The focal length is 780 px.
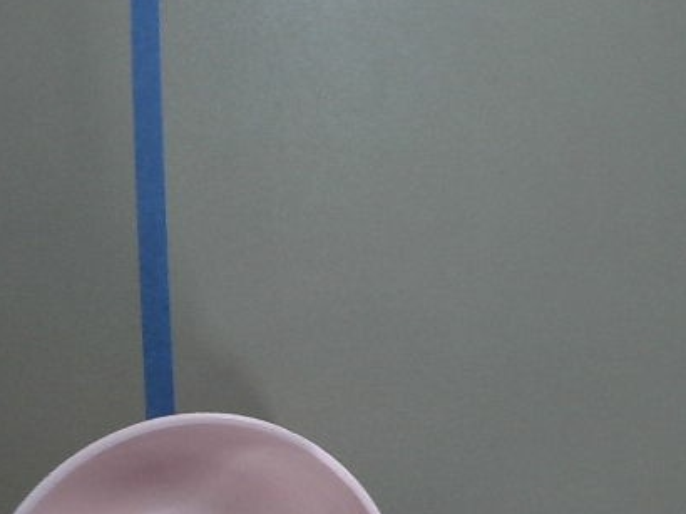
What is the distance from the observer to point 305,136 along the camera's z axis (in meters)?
0.288

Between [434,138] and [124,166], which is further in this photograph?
[434,138]

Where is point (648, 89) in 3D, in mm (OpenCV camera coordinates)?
(125, -68, 333)

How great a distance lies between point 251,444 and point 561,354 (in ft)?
0.454

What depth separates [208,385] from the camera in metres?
0.265

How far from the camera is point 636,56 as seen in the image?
0.333 metres

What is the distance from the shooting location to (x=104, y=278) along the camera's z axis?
10.22 inches

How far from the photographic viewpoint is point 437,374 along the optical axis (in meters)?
0.291

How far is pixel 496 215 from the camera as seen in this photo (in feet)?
1.006

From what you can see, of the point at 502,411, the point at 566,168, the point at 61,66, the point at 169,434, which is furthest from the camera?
the point at 566,168

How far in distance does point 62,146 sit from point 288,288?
9.2cm

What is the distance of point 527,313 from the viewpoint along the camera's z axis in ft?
1.003

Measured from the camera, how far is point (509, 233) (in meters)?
0.307

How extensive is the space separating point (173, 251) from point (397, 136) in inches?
3.77

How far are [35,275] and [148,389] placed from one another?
0.175 feet

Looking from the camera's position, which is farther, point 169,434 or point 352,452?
point 352,452

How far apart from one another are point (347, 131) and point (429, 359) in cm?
9.0

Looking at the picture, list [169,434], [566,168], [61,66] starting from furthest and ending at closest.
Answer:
[566,168] > [61,66] > [169,434]

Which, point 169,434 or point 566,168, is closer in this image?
point 169,434

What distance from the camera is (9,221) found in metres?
0.253

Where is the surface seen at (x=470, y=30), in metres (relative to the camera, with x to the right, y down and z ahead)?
(0.050, -0.088, 0.313)

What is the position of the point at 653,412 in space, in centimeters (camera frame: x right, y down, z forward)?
(12.4, 6.2, 31.6)

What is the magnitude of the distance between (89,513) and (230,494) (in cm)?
4.4
